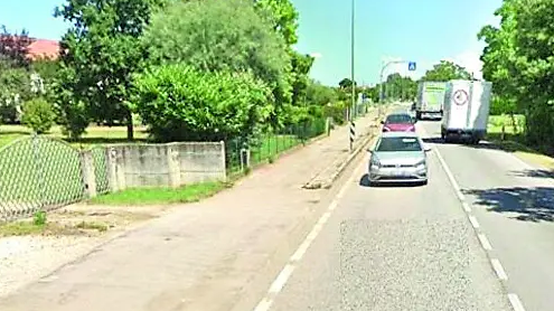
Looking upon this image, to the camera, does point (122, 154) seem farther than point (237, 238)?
Yes

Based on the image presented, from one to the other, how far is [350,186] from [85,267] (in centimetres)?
1007

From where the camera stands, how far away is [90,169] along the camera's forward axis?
14.2 meters

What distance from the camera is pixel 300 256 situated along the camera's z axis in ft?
27.5

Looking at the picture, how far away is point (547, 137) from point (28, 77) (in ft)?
127

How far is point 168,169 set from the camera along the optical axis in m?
15.5

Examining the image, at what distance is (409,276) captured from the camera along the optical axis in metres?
7.23

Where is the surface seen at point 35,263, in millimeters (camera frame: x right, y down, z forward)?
(-4134, 1840, 8107)

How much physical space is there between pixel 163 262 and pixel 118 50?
1055 inches

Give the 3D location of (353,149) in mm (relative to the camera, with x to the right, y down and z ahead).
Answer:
(3964, -291, 27306)

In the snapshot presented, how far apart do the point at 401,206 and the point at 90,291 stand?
818 centimetres

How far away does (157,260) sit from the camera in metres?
8.22

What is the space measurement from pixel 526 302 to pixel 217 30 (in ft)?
65.0

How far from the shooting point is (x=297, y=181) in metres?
17.1

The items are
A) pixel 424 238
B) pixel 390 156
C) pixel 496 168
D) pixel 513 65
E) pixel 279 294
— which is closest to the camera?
pixel 279 294

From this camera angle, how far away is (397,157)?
1600cm

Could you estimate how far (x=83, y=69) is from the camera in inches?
1283

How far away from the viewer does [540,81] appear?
25.3 m

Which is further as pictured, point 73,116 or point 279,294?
point 73,116

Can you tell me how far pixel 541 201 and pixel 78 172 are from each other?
40.6 feet

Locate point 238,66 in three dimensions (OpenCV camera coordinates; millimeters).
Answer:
(-1798, -4066, 23320)

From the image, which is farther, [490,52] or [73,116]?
[490,52]

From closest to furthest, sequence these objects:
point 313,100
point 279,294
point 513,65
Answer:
point 279,294 → point 513,65 → point 313,100
